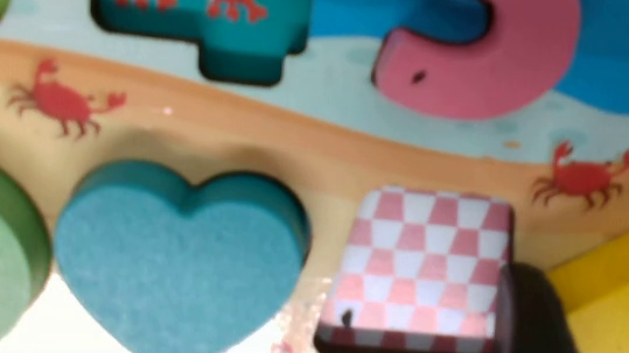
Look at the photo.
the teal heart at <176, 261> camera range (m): 0.108
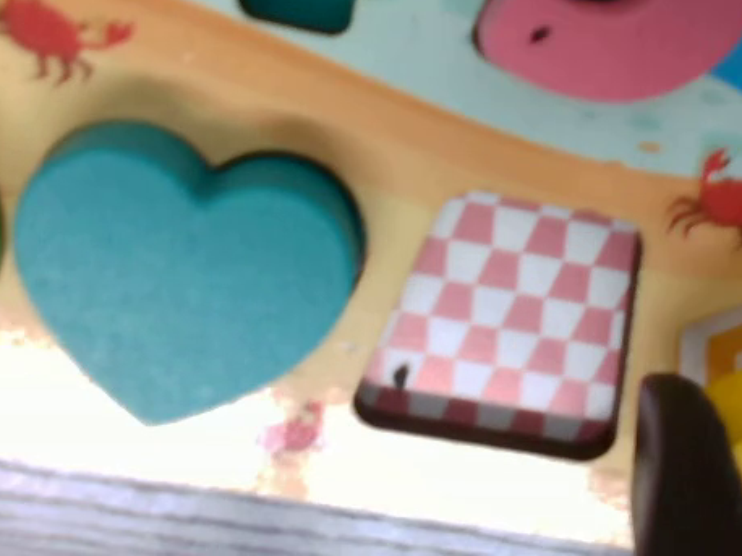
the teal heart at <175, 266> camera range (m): 0.108
